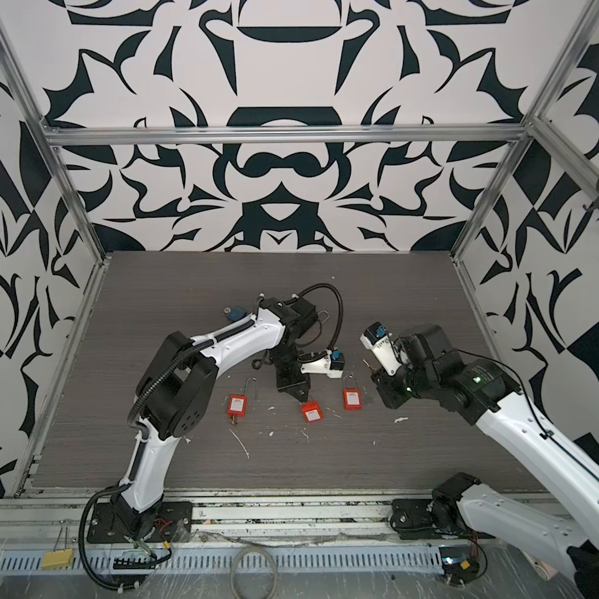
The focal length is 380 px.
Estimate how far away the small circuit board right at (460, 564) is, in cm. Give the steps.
Edge pixels: (441, 566), (479, 563)
True size ~ 7.3 cm
Size in pixels = sqrt((479 - 441)**2 + (566 - 563)**2) = 38 px
Distance from the camera = focal length * true size / size in pixels = 380 * 7.3 / 38 = 73.0 cm
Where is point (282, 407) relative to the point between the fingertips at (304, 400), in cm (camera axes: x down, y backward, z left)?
3.3, -5.7, 4.7
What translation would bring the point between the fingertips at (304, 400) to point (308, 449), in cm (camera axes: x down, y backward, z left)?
11.0, 0.5, -0.8
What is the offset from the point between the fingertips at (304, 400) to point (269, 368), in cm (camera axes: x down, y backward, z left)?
-8.5, 6.5, 7.9
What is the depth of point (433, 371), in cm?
56.9
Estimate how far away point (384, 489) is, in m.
0.802
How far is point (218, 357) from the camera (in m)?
0.549
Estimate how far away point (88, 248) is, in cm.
122.4
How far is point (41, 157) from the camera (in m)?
0.986
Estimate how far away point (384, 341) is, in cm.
68.4
